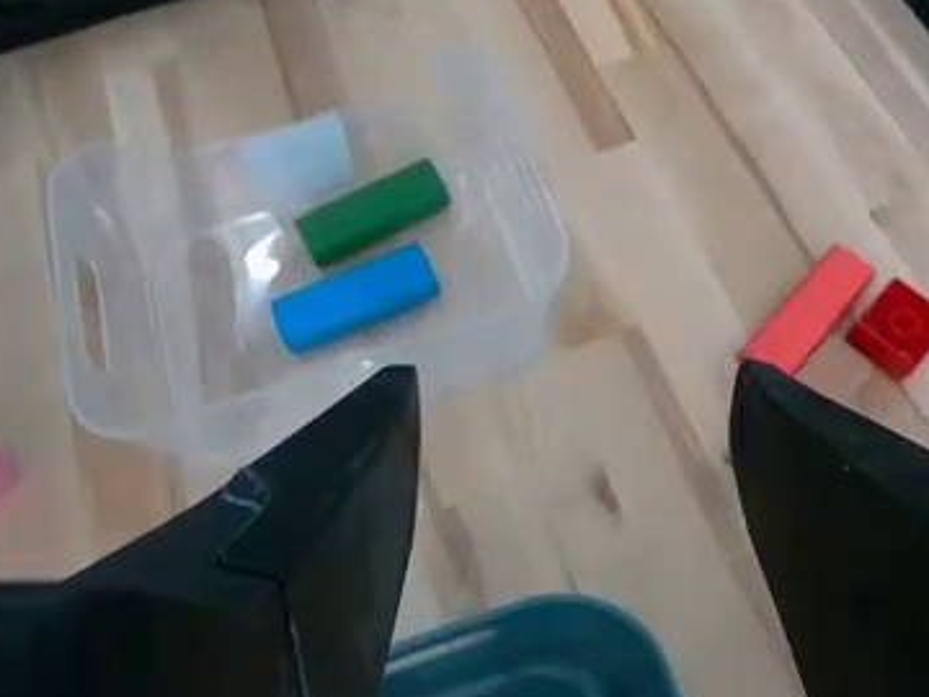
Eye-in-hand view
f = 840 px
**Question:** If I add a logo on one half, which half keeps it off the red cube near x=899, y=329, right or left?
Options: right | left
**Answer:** left

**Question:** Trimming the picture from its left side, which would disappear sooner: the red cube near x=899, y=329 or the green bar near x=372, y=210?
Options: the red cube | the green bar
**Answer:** the green bar

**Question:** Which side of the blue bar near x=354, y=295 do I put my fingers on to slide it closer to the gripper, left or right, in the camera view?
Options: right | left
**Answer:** left

